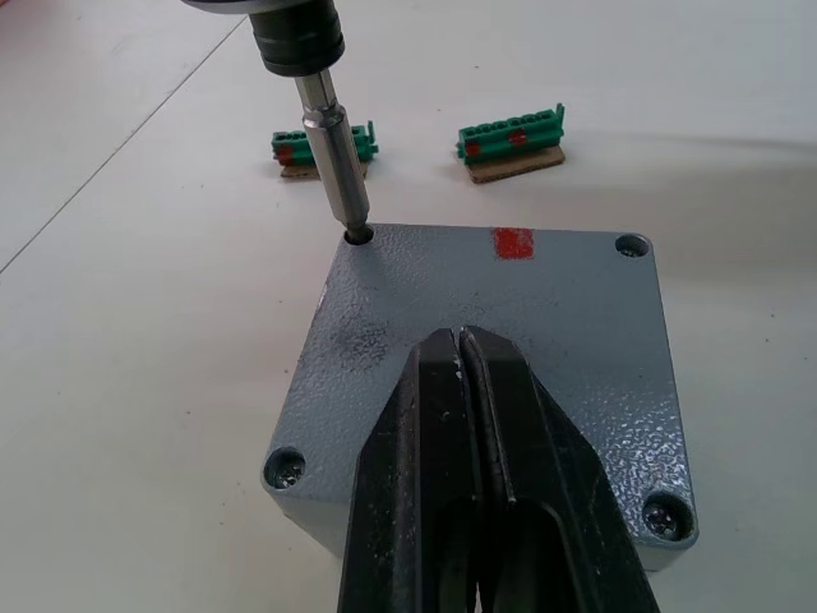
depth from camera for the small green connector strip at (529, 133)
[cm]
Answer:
I'd estimate 21.9 cm.
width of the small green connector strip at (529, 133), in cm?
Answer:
It's about 1.5 cm across.
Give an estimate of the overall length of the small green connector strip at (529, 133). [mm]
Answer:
Approximately 48 mm.
